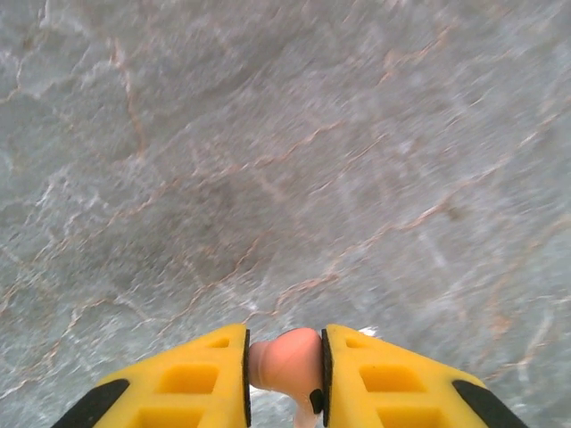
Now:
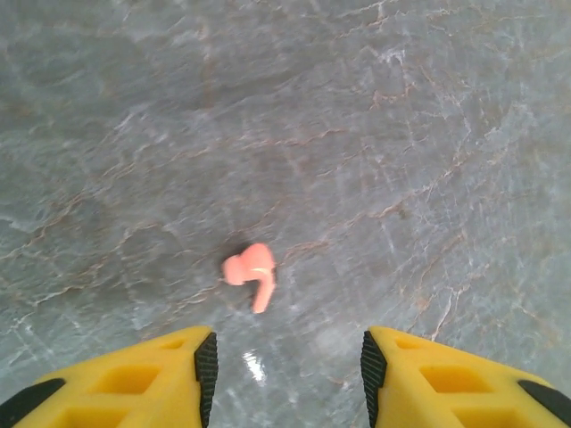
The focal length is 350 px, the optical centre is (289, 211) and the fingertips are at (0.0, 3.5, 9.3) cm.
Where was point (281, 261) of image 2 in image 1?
[273, 310]
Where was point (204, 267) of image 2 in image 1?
[173, 333]
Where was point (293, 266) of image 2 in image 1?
[290, 312]
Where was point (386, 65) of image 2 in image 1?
[402, 9]
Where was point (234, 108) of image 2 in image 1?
[176, 140]
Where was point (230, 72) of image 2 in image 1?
[163, 96]
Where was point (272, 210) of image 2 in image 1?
[250, 252]
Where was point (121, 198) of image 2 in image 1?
[61, 279]
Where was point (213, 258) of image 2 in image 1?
[182, 322]
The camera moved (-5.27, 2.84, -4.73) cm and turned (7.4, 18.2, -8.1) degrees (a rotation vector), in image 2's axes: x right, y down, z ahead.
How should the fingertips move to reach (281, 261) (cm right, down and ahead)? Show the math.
Same point in image 1: (273, 310)
Lens distortion: small
Without the rotation = (273, 310) rotated by (-7.4, -18.2, 8.1) degrees = (133, 359)
Disparity in x = 133 - 281 = -148 px
Pixels from centre = 133 - 289 = -156 px
Depth = (focal length · move right - pixels from centre · move ahead) / disparity = (350 · (-5.27) - (-156) · (-4.73)) / (-148) = (-1844.5 - 737.88) / (-148) = -2582.38 / (-148) = 17.4 cm
Right of the camera = (x - centre x) · depth / focal length = (281 - 289) · 17.4 / 350 = -0.4 cm
Down from the camera = (y - centre y) · depth / focal length = (261 - 211) · 17.4 / 350 = 2.5 cm
From the fingertips = (right, down, depth) - fingertips = (-0.4, 2.5, 17.4) - (0.0, 3.5, 9.3) = (-0.4, -1.0, 8.1) cm
Between the fingers? no
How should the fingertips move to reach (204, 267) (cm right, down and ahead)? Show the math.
Same point in image 1: (173, 333)
Lens distortion: small
Without the rotation = (173, 333) rotated by (-7.4, -18.2, 8.1) degrees = (-9, 385)
Disparity in x = -9 - 204 = -213 px
Pixels from centre = -9 - 289 = -298 px
Depth = (focal length · move right - pixels from centre · move ahead) / disparity = (350 · (-5.27) - (-298) · (-4.73)) / (-213) = (-1844.5 - 1409.54) / (-213) = -3254.04 / (-213) = 15.3 cm
Right of the camera = (x - centre x) · depth / focal length = (204 - 289) · 15.3 / 350 = -3.7 cm
Down from the camera = (y - centre y) · depth / focal length = (267 - 211) · 15.3 / 350 = 2.4 cm
From the fingertips = (right, down, depth) - fingertips = (-3.7, 2.4, 15.3) - (0.0, 3.5, 9.3) = (-3.7, -1.1, 6.0) cm
Between the fingers? no
